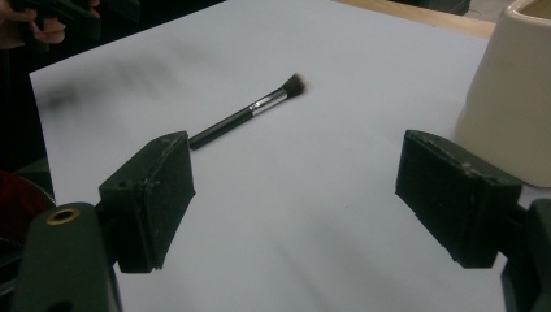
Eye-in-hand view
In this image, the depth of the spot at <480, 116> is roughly 19.9 centimeters.
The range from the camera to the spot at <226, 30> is 49.0 centimeters.
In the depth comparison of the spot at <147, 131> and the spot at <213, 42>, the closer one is the spot at <147, 131>.
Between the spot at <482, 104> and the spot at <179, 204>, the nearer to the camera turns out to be the spot at <179, 204>.
